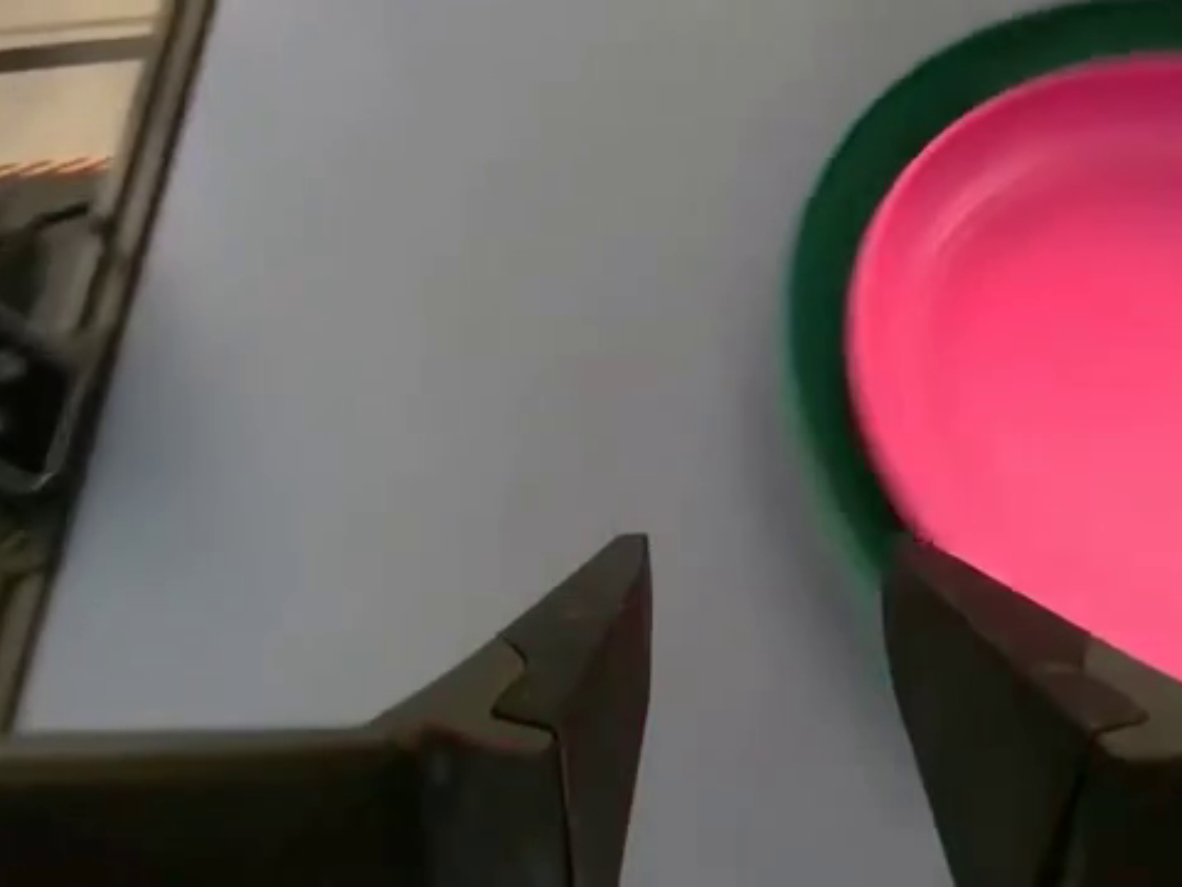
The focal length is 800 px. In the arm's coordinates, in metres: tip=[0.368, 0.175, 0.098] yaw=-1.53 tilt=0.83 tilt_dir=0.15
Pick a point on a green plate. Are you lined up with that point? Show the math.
Green plate: at (833, 494)
Where the gripper would land, going straight down: (787, 707)
Offset right in the image: about 0.014 m
Offset up in the image: about 0.044 m
Image right, in the arm's axes = (cos(yaw), sin(yaw)) = (cos(-1.53), sin(-1.53)) = (0.041, -0.999)
Image up, in the arm's axes = (-sin(yaw), cos(yaw)) = (0.999, 0.041)
Move = offset right * image right + offset up * image up = 0.014 * (0.041, -0.999) + 0.044 * (0.999, 0.041) = (0.045, -0.012) m
Goal = tip + move = (0.368, 0.175) + (0.045, -0.012) = (0.413, 0.163) m
Length of the move = sqrt(0.045^2 + (-0.012)^2) = 0.047 m
Lined up (within 0.02 m)? 0.047 >= 0.02, so no
